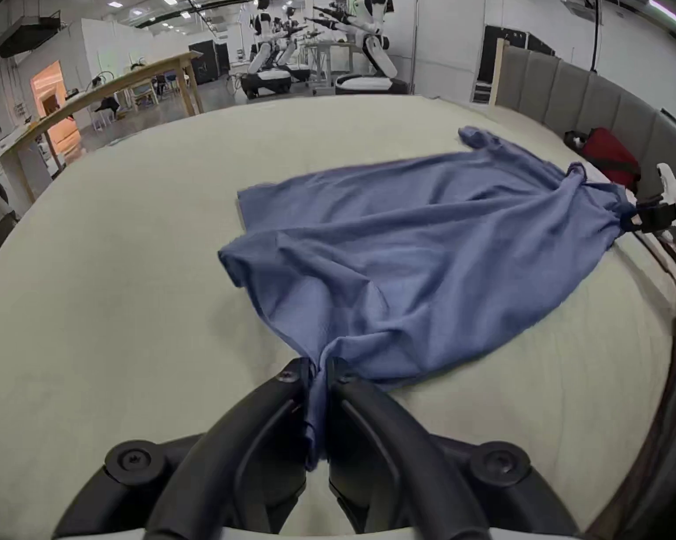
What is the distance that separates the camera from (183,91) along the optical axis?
1.079 metres

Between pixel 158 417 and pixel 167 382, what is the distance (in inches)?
1.07

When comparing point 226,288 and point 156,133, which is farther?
point 156,133

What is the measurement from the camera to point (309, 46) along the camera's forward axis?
2900mm

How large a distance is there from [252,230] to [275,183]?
0.338 feet

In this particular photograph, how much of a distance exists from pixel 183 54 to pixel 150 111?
4.452 meters

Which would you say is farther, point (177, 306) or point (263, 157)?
point (263, 157)

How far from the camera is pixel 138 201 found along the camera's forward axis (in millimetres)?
299

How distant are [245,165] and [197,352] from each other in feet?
1.003

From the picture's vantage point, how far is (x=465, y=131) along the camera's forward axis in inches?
17.33

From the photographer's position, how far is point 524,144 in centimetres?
53.0

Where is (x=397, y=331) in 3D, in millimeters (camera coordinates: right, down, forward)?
(36, 37, 146)

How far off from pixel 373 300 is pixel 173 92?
23.351 ft

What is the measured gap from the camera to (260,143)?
42.1cm

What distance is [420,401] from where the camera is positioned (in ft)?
0.473

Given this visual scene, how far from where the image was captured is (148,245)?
9.14 inches

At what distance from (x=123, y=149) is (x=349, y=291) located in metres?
0.845

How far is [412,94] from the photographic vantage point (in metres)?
2.735

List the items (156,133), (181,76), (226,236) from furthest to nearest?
(181,76) > (156,133) > (226,236)

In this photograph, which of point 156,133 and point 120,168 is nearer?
point 120,168

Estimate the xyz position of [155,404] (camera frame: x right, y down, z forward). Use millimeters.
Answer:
(-124, 98, 128)

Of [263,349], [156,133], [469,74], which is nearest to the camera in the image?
[263,349]

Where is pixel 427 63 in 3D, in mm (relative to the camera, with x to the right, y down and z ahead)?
(1179, -2514, 2250)
